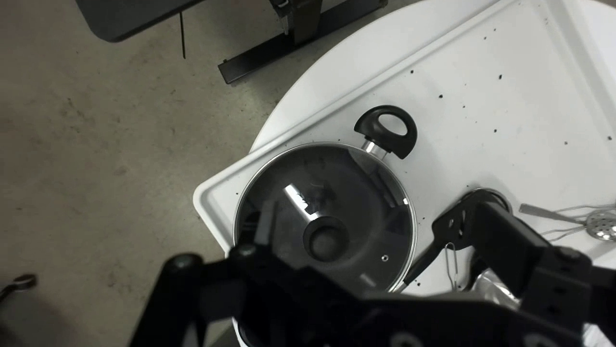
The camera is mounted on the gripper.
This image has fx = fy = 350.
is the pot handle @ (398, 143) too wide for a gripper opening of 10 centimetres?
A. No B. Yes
A. No

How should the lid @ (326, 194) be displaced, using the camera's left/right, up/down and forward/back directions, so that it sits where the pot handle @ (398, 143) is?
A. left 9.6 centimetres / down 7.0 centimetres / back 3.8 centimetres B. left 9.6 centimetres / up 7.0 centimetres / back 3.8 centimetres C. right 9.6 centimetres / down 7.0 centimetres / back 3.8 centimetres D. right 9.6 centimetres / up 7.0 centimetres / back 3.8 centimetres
D. right 9.6 centimetres / up 7.0 centimetres / back 3.8 centimetres

